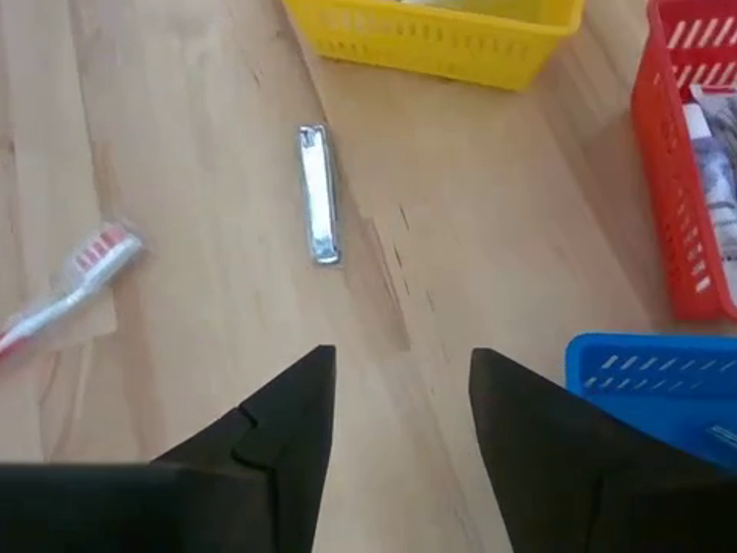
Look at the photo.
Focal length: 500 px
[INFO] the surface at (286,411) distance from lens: 7.3 cm
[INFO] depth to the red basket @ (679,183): 21.3 cm
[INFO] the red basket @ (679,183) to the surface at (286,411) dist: 20.9 cm
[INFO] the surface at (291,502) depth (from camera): 6.8 cm
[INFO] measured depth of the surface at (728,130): 24.4 cm
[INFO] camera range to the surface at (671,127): 21.7 cm
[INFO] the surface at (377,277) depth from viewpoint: 25.5 cm
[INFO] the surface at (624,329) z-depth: 23.6 cm
